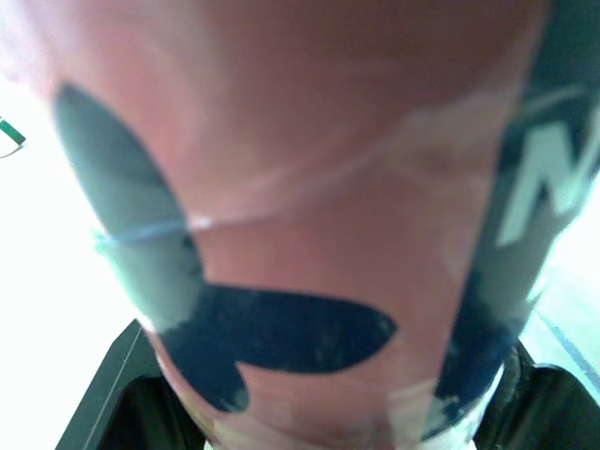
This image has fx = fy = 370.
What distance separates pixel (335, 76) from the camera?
Around 4 cm.
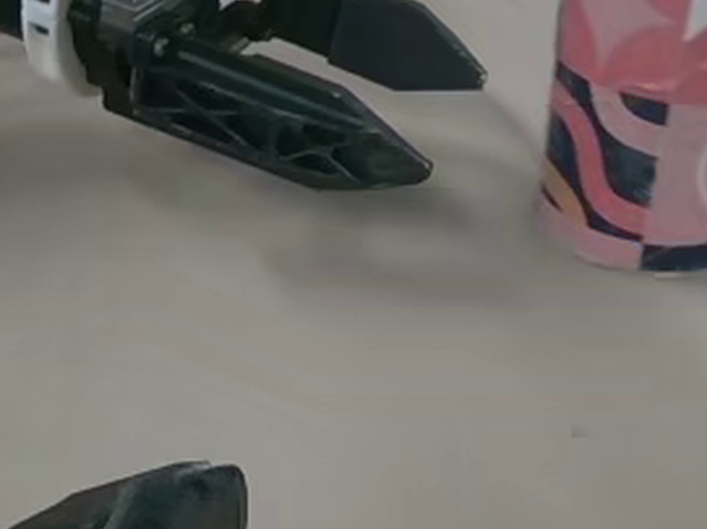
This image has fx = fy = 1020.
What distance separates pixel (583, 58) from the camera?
Around 28 cm.
